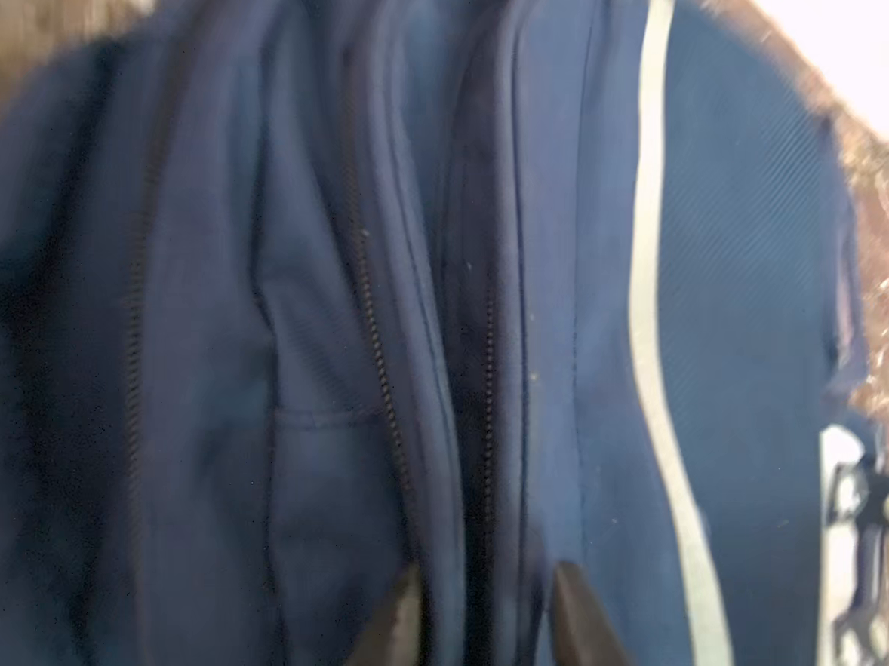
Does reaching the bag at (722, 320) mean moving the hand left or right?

Right, that's it.

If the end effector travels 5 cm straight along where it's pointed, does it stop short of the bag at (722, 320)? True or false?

true

